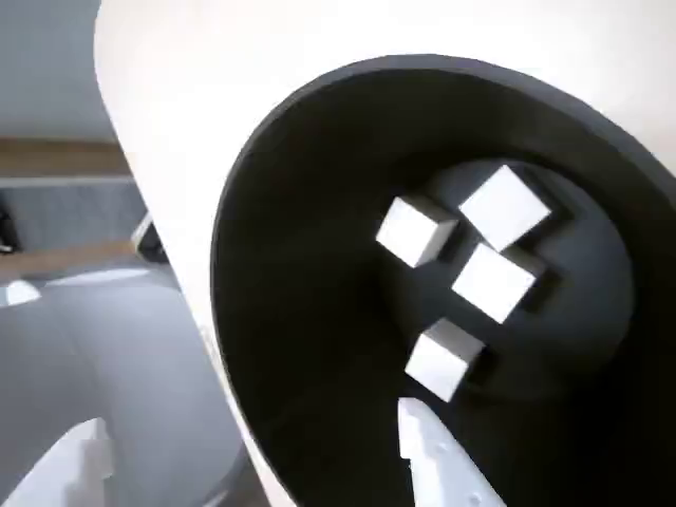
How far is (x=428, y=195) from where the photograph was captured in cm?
17.2

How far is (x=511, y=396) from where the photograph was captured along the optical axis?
16.8cm

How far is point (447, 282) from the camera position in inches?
7.05

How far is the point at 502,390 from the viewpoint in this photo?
0.558 feet

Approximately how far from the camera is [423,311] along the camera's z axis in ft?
0.62
